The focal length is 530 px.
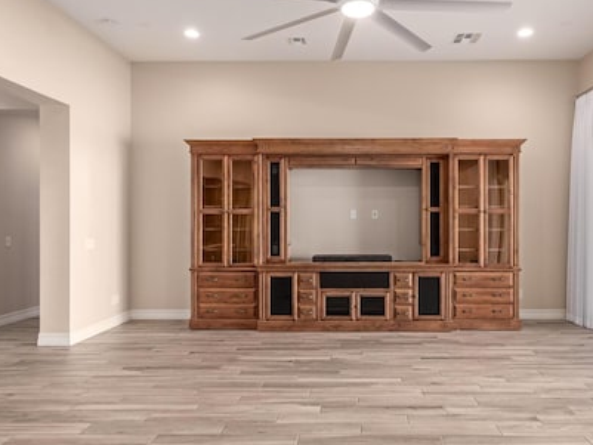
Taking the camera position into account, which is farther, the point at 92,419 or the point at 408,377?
the point at 408,377

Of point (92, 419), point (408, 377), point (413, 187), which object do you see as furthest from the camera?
point (413, 187)

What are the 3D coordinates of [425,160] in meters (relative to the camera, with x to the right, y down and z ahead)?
(1.57, -0.76, 6.35)

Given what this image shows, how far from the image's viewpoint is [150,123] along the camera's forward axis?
722 centimetres

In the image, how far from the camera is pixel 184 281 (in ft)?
23.5

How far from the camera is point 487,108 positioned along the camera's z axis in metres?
6.72

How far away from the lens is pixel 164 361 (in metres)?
4.91

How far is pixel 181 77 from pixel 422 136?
3.25 m

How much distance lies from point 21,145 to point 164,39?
2491mm

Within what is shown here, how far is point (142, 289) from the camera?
7.20 metres

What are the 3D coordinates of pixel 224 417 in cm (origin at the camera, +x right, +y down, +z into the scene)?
(-45, 123, 339)

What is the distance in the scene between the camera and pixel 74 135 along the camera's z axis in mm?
5839

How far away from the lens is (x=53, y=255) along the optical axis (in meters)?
5.75

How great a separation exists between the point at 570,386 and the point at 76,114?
17.7ft

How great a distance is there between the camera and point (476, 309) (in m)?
6.14

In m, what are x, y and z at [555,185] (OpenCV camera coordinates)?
(3.37, -0.48, 6.61)

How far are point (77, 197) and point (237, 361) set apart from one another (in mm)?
2553

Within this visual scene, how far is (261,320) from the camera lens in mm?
6335

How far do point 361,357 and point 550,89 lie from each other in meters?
4.37

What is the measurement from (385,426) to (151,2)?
171 inches

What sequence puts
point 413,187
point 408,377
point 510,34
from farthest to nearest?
point 413,187
point 510,34
point 408,377

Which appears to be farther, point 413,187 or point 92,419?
point 413,187

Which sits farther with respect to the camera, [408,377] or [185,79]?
[185,79]
